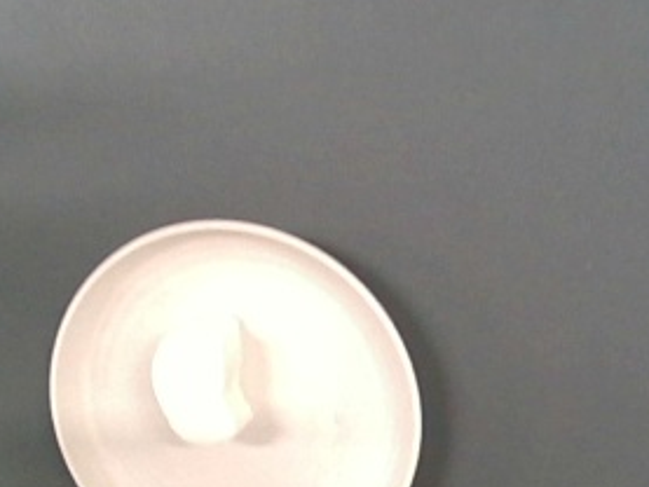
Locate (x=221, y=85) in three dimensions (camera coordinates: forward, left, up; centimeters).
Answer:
(45.5, 5.0, 7.6)

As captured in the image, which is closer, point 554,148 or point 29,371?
point 554,148

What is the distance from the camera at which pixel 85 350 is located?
18.47 inches

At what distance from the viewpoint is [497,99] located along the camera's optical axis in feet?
1.41

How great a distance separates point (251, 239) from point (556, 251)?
147 millimetres

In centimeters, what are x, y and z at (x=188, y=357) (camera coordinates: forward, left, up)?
(42.5, 6.4, -5.4)

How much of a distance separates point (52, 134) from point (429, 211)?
0.647ft

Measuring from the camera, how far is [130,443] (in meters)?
0.48

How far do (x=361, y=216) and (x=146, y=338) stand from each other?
12.8cm

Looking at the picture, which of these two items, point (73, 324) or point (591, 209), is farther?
point (73, 324)

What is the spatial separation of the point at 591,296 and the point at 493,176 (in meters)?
0.07

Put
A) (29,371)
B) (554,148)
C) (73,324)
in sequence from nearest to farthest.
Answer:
1. (554,148)
2. (73,324)
3. (29,371)

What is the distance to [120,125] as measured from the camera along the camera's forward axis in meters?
0.47

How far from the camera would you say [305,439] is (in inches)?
18.27

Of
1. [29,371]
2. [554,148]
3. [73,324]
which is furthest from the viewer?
[29,371]

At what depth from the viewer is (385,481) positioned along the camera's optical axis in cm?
44.5

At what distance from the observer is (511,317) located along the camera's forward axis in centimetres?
44.4

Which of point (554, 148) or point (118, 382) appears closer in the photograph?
point (554, 148)

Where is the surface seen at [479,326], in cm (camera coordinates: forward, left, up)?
(44.8, -7.7, -4.2)

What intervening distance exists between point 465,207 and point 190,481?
0.20m

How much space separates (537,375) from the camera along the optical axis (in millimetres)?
445

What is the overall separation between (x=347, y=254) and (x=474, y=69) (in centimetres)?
10.7

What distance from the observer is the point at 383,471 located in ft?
1.46
